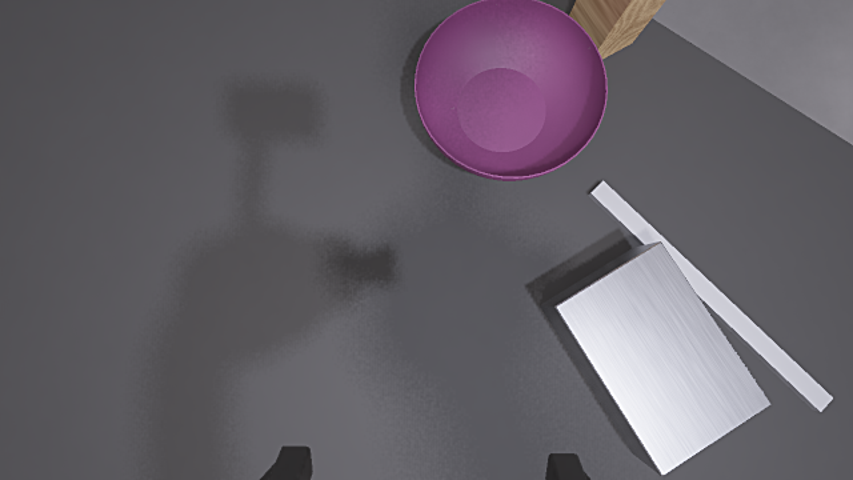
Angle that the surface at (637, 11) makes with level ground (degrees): 90°
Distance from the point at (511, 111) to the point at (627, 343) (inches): 7.3 inches
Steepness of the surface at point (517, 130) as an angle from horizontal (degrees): 0°
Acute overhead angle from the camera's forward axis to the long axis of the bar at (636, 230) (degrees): 40°
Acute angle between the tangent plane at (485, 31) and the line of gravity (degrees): 41°
